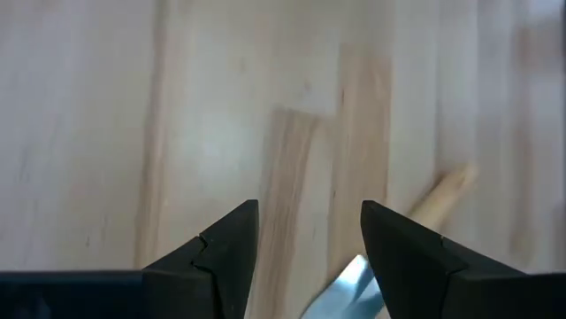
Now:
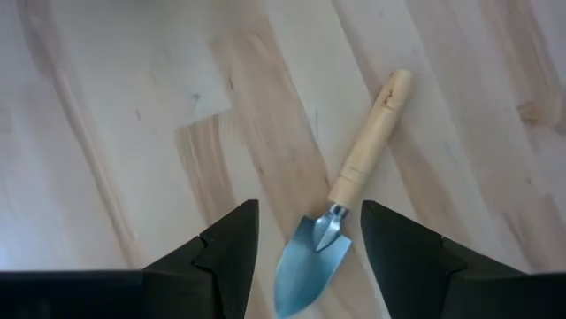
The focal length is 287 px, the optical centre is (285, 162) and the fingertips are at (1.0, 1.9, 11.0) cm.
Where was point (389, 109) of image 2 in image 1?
[458, 193]
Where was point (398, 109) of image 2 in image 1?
[462, 196]
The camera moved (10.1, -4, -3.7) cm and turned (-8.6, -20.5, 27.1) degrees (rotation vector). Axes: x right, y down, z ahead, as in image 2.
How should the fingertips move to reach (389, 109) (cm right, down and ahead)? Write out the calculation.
In image 1: (458, 193)
Lens distortion: small
Corrected for the turn = (458, 193) rotated by (8.6, 20.5, -27.1) degrees = (629, 9)
Parallax in x = 629 − 389 = 240 px
Pixels from centre = 629 − 285 = 344 px
Depth = (focal length × move right − pixels from centre × move ahead) ÷ parallax = (287 × 10.1 − 344 × (-3.7)) ÷ 240 = (2898.7 − (-1272.8)) ÷ 240 = 4171.5 ÷ 240 = 17.4 cm
Right of the camera = (x − centre x) × depth ÷ focal length = (389 − 285) × 17.4 ÷ 287 = 6.3 cm
Down from the camera = (y − centre y) × depth ÷ focal length = (109 − 162) × 17.4 ÷ 287 = -3.2 cm
Offset = (right, down, depth) − fingertips = (6.3, -3.2, 17.4) − (1.0, 1.9, 11.0) = (5.3, -5.1, 6.4) cm
Is that point where the fingertips would close? no
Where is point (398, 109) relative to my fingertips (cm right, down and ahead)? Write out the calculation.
In image 1: (462, 196)
Lens distortion: small
Corrected for the turn = (462, 196) rotated by (8.6, 20.5, -27.1) degrees = (638, 9)
Parallax in x = 638 − 398 = 240 px
Pixels from centre = 638 − 285 = 353 px
Depth = (focal length × move right − pixels from centre × move ahead) ÷ parallax = (287 × 10.1 − 353 × (-3.7)) ÷ 240 = (2898.7 − (-1306.1)) ÷ 240 = 4204.8 ÷ 240 = 17.5 cm
Right of the camera = (x − centre x) × depth ÷ focal length = (398 − 285) × 17.5 ÷ 287 = 6.9 cm
Down from the camera = (y − centre y) × depth ÷ focal length = (109 − 162) × 17.5 ÷ 287 = -3.2 cm
Offset = (right, down, depth) − fingertips = (6.9, -3.2, 17.5) − (1.0, 1.9, 11.0) = (5.9, -5.1, 6.5) cm
Is that point where the fingertips would close? no
